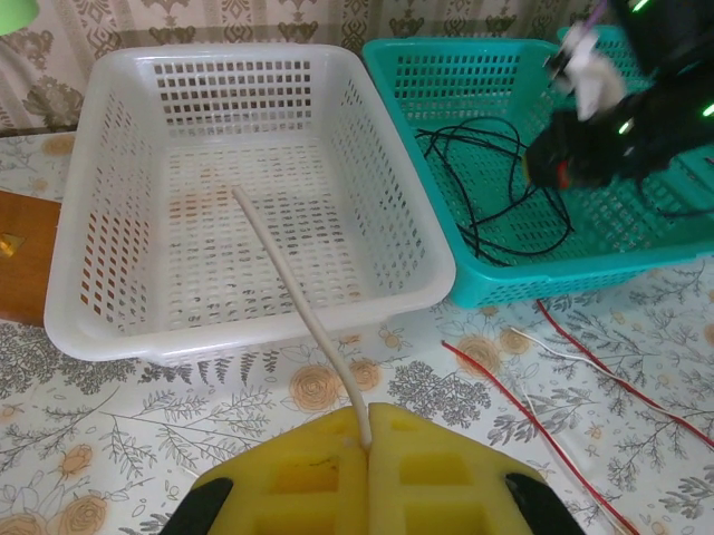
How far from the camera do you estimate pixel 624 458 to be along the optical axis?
0.35m

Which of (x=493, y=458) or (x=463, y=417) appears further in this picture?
(x=463, y=417)

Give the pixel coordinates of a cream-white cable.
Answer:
(292, 292)

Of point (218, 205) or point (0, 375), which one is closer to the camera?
point (0, 375)

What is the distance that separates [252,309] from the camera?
0.39 metres

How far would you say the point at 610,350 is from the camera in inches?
16.02

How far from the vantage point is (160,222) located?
43.0cm

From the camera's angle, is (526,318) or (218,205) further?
(218,205)

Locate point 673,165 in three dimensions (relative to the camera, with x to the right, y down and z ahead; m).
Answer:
(0.304, -0.100, 0.418)

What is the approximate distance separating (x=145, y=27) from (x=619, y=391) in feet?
1.96

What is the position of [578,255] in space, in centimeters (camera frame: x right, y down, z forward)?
(23.8, -1.4, 47.3)

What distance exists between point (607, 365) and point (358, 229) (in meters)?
0.27

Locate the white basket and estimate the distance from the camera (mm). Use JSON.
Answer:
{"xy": [258, 334], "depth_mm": 263}

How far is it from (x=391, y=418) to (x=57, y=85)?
1.894 feet

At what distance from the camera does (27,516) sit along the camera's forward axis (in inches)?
11.07

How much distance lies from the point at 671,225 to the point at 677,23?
200 mm

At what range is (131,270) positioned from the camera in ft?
1.15

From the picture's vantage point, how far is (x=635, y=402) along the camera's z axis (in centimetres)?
37.7

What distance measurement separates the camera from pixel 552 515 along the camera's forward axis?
55 mm
